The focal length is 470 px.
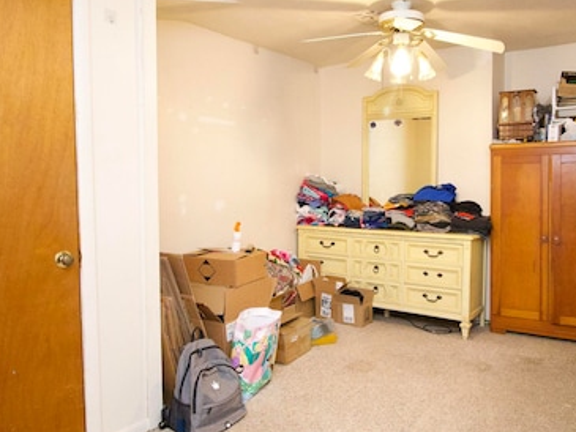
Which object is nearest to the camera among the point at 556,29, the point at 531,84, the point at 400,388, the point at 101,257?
the point at 101,257

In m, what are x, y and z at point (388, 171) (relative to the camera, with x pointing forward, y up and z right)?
(4.52, 0.44, 1.00)

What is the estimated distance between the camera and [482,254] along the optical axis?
3.97 metres

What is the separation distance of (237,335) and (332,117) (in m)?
2.74

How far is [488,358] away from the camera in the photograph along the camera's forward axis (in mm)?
3253

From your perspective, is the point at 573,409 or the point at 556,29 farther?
the point at 556,29

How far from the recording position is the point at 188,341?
2965mm

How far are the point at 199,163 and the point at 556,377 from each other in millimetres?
2924

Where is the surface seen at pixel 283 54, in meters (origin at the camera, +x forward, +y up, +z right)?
(4.41, 1.51, -0.03)

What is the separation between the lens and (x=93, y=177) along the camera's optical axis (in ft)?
7.60

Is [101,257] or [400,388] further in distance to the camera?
[400,388]

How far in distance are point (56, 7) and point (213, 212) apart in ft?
6.38

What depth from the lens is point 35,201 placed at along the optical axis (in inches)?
84.8

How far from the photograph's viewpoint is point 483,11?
10.0 ft

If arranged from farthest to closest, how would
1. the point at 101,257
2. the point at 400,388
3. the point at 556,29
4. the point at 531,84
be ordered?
the point at 531,84 → the point at 556,29 → the point at 400,388 → the point at 101,257

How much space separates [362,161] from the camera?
4.68 meters

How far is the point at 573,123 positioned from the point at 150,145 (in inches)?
123

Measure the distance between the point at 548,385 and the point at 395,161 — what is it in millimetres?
2397

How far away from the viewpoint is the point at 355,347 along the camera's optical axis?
3.57 metres

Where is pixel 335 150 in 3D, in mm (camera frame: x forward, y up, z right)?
(4883, 685, 511)

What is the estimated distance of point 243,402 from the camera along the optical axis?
2.75 metres

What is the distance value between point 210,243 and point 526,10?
2.87 meters

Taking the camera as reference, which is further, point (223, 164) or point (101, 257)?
point (223, 164)
